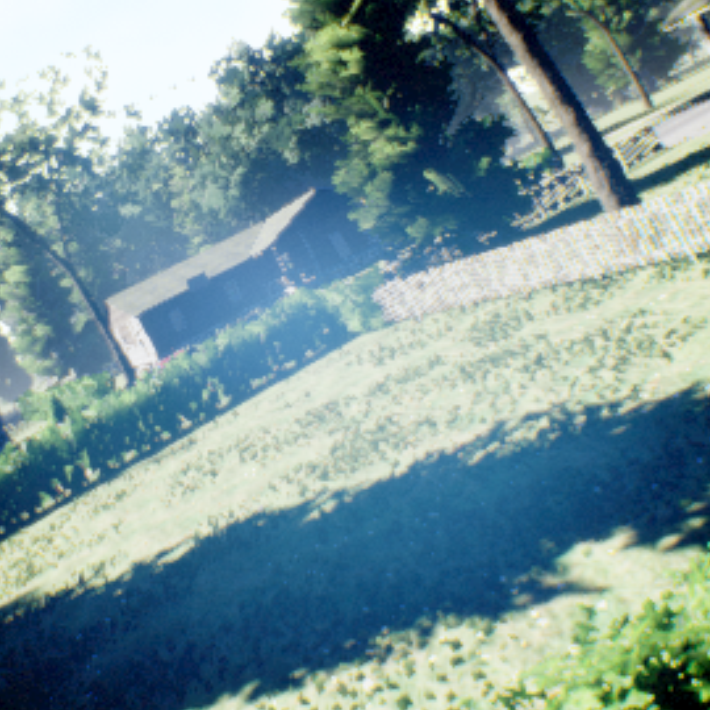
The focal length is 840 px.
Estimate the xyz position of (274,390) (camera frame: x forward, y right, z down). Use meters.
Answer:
(26.85, -2.65, 1.04)

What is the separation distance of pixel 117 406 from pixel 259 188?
53727 millimetres

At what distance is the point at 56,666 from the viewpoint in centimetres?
1206

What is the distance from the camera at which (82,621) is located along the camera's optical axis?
44.3ft

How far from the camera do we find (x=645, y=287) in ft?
57.2

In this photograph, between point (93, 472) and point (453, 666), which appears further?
point (93, 472)

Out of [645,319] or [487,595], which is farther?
[645,319]

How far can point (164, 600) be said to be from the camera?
41.7ft

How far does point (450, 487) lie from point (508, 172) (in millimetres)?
22036

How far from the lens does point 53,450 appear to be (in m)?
25.8

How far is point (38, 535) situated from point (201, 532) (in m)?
8.78

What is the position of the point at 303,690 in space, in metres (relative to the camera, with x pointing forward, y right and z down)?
(8.55, -0.57, 3.14)

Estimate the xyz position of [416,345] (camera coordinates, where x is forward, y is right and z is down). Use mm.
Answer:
(22789, 1449, -338)

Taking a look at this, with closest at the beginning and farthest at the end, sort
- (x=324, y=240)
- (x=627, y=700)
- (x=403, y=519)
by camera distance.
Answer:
(x=627, y=700) < (x=403, y=519) < (x=324, y=240)

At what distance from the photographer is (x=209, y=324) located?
63070 millimetres

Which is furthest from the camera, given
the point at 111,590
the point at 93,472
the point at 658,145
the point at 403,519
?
the point at 658,145

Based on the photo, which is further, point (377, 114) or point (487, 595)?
point (377, 114)

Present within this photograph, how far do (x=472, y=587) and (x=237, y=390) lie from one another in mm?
20251

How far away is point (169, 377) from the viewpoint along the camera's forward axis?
90.9ft

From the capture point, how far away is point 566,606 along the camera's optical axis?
8023mm

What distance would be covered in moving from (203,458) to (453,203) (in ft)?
50.3

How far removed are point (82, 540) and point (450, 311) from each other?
12.1 m

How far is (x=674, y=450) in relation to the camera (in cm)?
995
